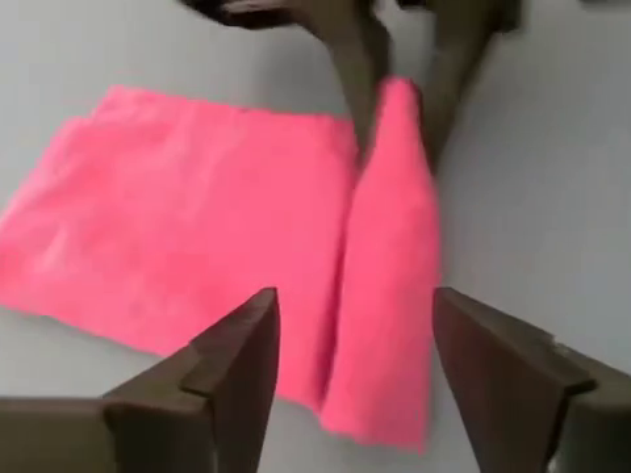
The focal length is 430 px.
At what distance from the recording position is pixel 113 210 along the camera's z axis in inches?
7.99

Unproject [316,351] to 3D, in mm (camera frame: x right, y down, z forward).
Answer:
(0, 44, 162)

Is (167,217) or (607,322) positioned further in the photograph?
(167,217)

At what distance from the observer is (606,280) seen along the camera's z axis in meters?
0.149

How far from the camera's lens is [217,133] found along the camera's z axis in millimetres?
210

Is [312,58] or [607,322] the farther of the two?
[312,58]

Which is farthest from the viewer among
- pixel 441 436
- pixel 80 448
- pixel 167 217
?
pixel 167 217

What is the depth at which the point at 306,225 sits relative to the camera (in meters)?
0.183

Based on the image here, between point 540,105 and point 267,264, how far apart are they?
0.136 metres

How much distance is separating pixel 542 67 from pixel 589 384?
0.174 meters

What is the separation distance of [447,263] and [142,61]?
209 millimetres

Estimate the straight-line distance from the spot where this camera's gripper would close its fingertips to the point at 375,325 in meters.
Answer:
0.044

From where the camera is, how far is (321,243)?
7.02 inches

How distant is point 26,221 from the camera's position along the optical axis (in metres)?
0.206

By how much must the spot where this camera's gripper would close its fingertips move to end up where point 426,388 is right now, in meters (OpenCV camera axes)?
(0.029, 0.033, 0.040)

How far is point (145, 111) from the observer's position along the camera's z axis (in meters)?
0.222

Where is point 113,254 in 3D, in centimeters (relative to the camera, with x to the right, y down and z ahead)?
(-9.2, 0.8, 19.4)

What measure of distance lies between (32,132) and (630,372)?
1.010ft

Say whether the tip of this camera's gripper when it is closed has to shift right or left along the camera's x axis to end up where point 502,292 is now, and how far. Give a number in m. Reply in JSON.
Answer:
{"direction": "right", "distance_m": 0.058}

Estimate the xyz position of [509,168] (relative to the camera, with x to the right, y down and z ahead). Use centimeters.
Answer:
(8.0, -2.8, 17.5)

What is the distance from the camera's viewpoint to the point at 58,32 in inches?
11.05

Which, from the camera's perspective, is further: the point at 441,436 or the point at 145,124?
the point at 145,124

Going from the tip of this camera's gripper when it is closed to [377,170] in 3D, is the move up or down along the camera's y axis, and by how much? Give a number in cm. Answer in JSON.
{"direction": "up", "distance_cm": 4.6}

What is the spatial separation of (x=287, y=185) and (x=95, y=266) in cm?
9.4

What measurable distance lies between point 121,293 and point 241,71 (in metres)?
0.130

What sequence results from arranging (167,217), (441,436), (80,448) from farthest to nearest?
(167,217) > (441,436) > (80,448)

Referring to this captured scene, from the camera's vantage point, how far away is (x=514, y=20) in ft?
0.523
